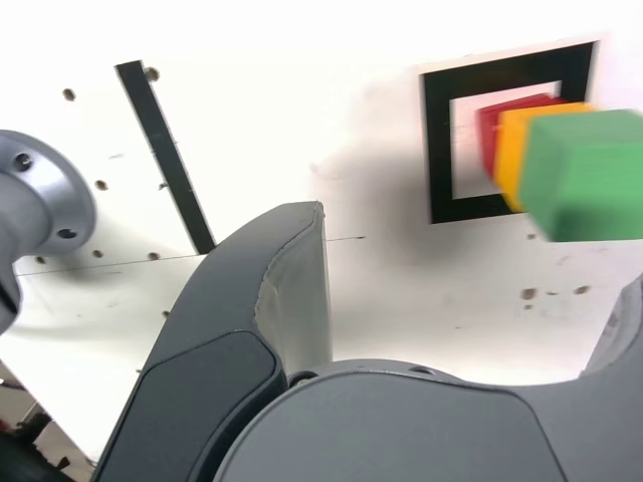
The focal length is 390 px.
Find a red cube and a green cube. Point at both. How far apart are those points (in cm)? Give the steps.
Red cube: pixel (489, 114), depth ≈ 23.4 cm
Green cube: pixel (581, 183), depth ≈ 14.8 cm
Difference in the image plane ≈ 5.4 cm
Depth difference = 23.4 - 14.8 = 8.6 cm
Straight-line distance = √(difference in the image plane² + depth difference²) = √(5.4² + 8.6²) = 10.2 cm
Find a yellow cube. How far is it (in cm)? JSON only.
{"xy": [514, 121], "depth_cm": 19.2}
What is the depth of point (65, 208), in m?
0.296
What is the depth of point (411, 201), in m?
0.283
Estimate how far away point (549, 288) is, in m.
0.313
